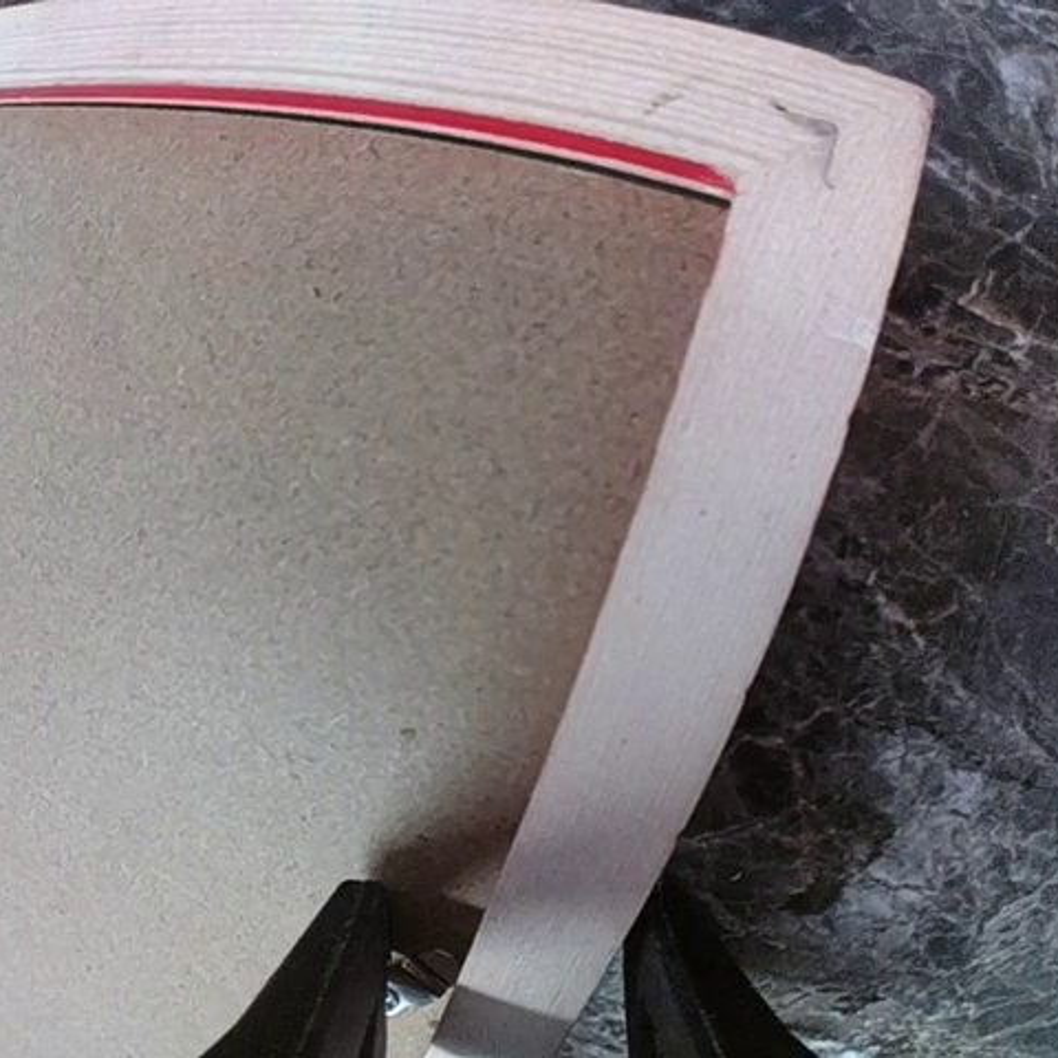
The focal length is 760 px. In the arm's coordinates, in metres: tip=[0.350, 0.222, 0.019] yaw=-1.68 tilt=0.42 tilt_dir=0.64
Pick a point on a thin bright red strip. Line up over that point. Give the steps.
Thin bright red strip: pixel (433, 120)
Spot straight below the gripper: (507, 913)
Offset right in the picture: about -0.005 m
Offset up in the picture: about 0.098 m
Picture right, in the arm's axes = (cos(yaw), sin(yaw)) = (cos(-1.68), sin(-1.68)) = (-0.109, -0.994)
Picture up, in the arm's axes = (-sin(yaw), cos(yaw)) = (0.994, -0.109)
Move = offset right * picture right + offset up * picture up = -0.005 * (-0.109, -0.994) + 0.098 * (0.994, -0.109) = (0.098, -0.006) m
New position = tip + move = (0.350, 0.222) + (0.098, -0.006) = (0.448, 0.216) m
Length of the move = sqrt(0.098^2 + (-0.006)^2) = 0.098 m
Lined up already (within 0.02 m)? 0.098 >= 0.02, so no
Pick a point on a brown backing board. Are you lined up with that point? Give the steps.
Brown backing board: pixel (239, 430)
Spot straight below the gripper: (507, 913)
Offset right in the picture: about -0.033 m
Offset up in the picture: about 0.065 m
Picture right, in the arm's axes = (cos(yaw), sin(yaw)) = (cos(-1.68), sin(-1.68)) = (-0.109, -0.994)
Picture up, in the arm's axes = (-sin(yaw), cos(yaw)) = (0.994, -0.109)
Move = offset right * picture right + offset up * picture up = -0.033 * (-0.109, -0.994) + 0.065 * (0.994, -0.109) = (0.068, 0.026) m
New position = tip + move = (0.350, 0.222) + (0.068, 0.026) = (0.418, 0.248) m
Length of the move = sqrt(0.068^2 + 0.026^2) = 0.073 m
Lined up (within 0.02 m)? 0.073 >= 0.02, so no
